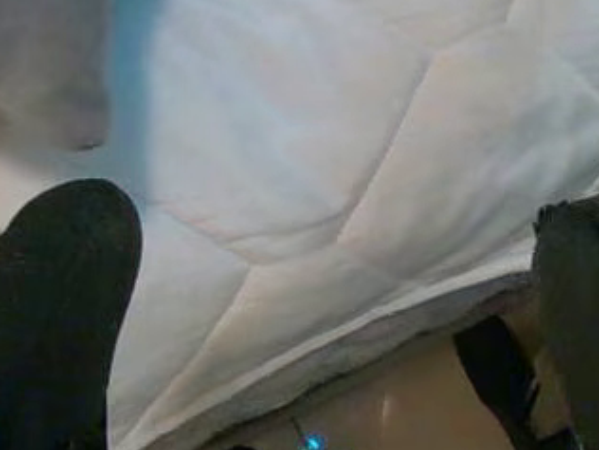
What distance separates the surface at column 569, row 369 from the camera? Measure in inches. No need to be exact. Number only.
4
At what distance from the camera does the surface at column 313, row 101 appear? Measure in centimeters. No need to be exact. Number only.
30
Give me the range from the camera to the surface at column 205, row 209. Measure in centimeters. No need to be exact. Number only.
29
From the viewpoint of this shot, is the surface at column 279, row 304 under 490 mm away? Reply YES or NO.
YES
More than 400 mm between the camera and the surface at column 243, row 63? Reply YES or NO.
NO
